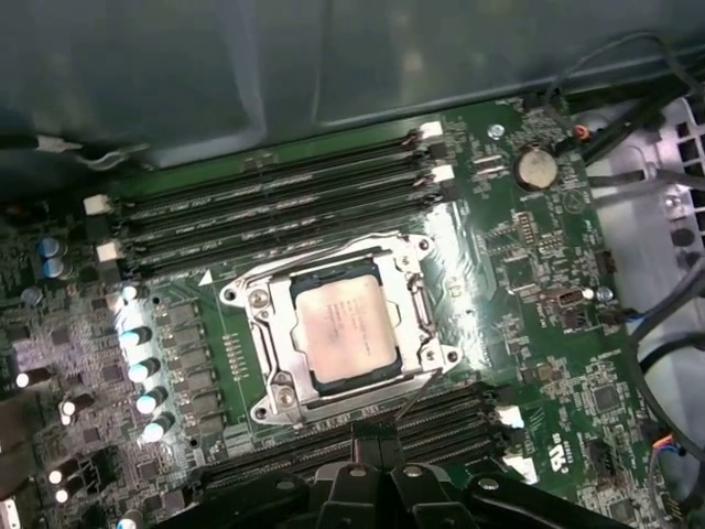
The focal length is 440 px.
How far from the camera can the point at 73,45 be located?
4.20 inches

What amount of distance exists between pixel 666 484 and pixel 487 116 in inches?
8.73

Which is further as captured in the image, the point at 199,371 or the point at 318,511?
the point at 199,371

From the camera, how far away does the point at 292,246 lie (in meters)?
0.204

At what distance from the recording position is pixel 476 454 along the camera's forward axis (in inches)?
8.09

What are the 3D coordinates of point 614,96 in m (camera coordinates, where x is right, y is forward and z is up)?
(0.151, 0.248, 0.099)

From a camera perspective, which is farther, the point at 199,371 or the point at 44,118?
the point at 199,371

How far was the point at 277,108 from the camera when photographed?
172 mm

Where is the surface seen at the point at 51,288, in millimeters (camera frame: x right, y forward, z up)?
(-131, 190, -8)

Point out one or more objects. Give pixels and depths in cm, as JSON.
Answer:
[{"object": "cpu", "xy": [347, 328], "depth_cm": 19.8}, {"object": "motherboard", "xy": [529, 276], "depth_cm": 22.0}]

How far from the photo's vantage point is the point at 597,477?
0.221 m

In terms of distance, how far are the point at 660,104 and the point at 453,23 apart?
0.168 m

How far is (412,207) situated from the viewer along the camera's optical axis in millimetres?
210

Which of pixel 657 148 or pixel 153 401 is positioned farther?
pixel 657 148

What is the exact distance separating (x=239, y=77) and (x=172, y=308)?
0.334 ft

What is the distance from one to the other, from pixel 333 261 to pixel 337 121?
65mm

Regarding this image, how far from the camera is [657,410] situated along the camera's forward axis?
0.216 meters

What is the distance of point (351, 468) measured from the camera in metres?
0.115
